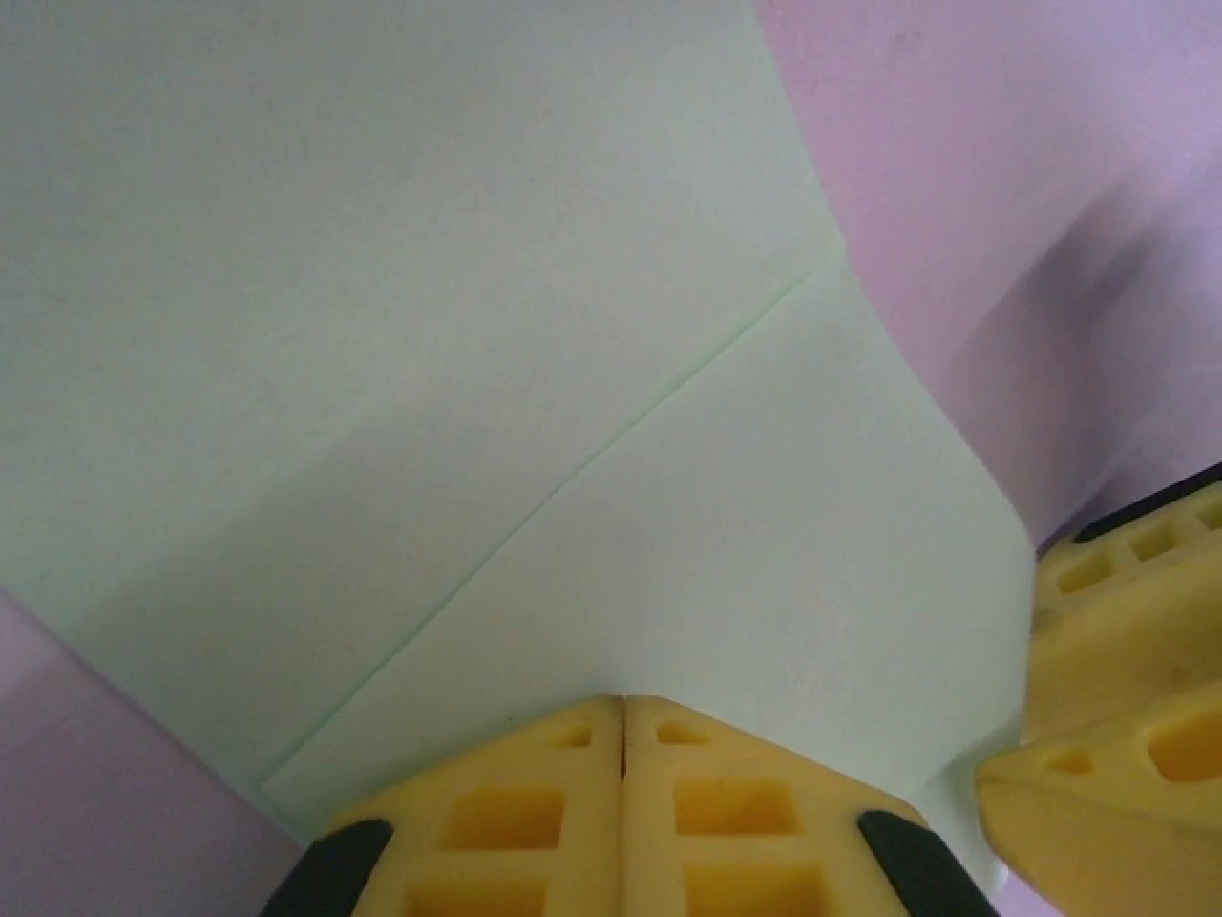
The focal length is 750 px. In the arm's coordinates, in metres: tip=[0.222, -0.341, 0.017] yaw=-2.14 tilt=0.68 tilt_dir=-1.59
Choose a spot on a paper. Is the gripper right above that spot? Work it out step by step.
Paper: pixel (791, 558)
Where the gripper would land: (614, 729)
Error right in the picture ≈ 0.031 m
Error up in the picture ≈ 0.019 m
Picture right, in the arm's axes = (cos(yaw), sin(yaw)) = (cos(-2.14), sin(-2.14)) = (-0.539, -0.842)
Picture up, in the arm's axes = (-sin(yaw), cos(yaw)) = (0.842, -0.539)
Move = error right × picture right + error up × picture up = 0.031 × (-0.539, -0.842) + 0.019 × (0.842, -0.539) = (-0.001, -0.036) m
Target = tip + move = (0.222, -0.341) + (-0.001, -0.036) = (0.221, -0.377) m
Distance to move = √((-0.001)² + (-0.036)²) = 0.036 m
Lined up (within 0.02 m)? 0.036 ≥ 0.02, so no
